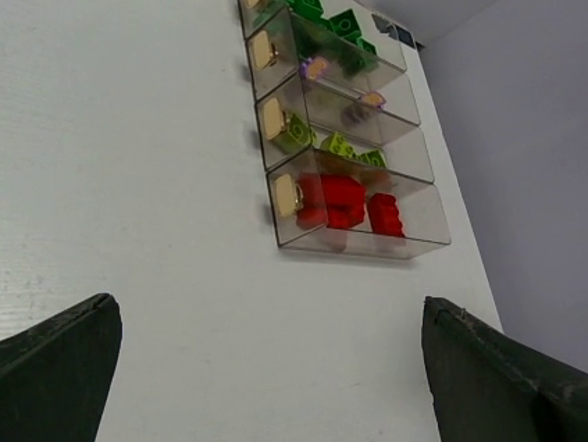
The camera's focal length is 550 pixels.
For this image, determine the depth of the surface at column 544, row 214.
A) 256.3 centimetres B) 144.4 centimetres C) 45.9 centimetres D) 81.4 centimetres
D)
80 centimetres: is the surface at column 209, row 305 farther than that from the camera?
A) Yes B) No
B)
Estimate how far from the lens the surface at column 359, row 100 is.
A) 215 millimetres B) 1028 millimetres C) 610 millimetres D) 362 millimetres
C)
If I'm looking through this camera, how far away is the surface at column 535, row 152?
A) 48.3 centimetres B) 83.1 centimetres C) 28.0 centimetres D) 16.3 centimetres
B)
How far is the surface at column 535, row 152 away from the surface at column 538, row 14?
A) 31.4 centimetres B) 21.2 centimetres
B)
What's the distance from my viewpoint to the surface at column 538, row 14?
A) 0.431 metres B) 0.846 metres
B)
